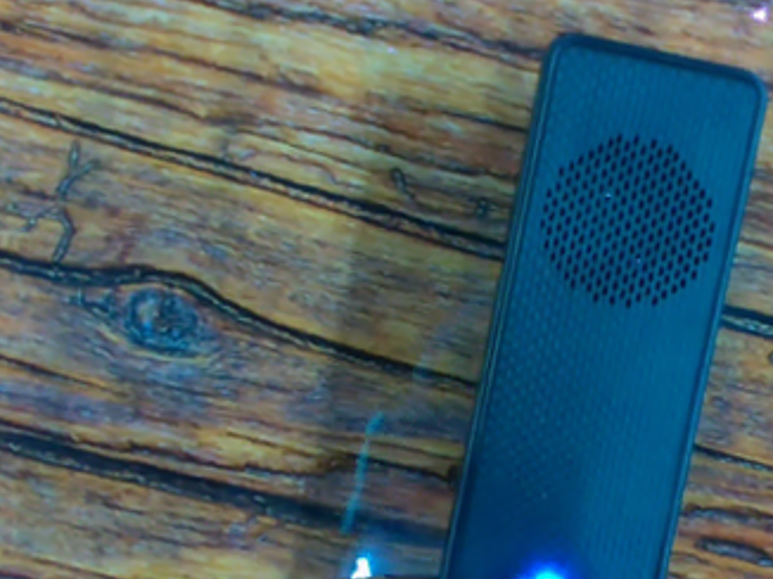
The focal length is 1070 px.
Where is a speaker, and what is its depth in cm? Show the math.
Location: (648, 115)
Opposite edges: (553, 573), (660, 52)
Apparent size = √((660 − 553)² + (573 − 52)²) = 532 px
Real size ≈ 13.8 cm
Distance from the camera = focal length × real size ÷ apparent size = 1070 × 13.8 ÷ 532 = 27.8 cm
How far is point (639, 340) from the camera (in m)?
0.279
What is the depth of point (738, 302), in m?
0.336
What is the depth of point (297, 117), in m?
0.326
